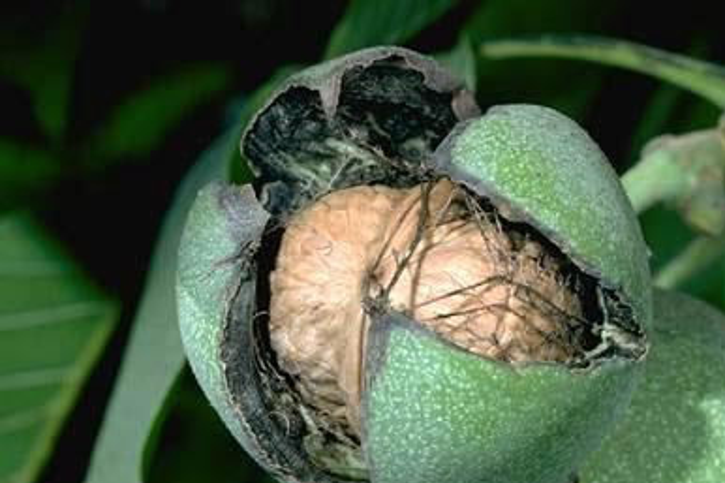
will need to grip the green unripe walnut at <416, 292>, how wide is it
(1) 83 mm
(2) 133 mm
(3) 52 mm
(3) 52 mm
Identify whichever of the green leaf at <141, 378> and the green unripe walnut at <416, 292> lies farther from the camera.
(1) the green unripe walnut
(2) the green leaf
(2) the green leaf
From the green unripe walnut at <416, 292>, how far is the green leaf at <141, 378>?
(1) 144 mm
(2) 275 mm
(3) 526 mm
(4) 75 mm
(4) 75 mm
